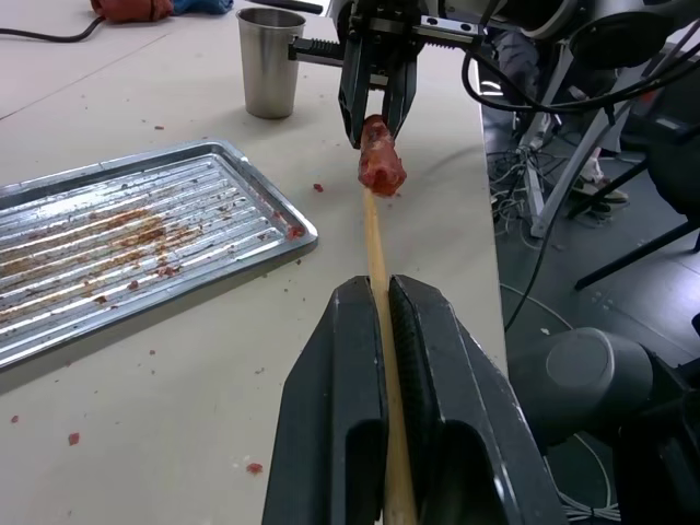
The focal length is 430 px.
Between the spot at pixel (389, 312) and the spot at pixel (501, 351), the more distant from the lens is the spot at pixel (501, 351).
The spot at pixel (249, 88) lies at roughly 39.7 cm from the camera.
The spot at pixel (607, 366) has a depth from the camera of 36.6 cm.
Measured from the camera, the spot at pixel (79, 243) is 24.4 cm away.
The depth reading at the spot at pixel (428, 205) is 32.3 cm.
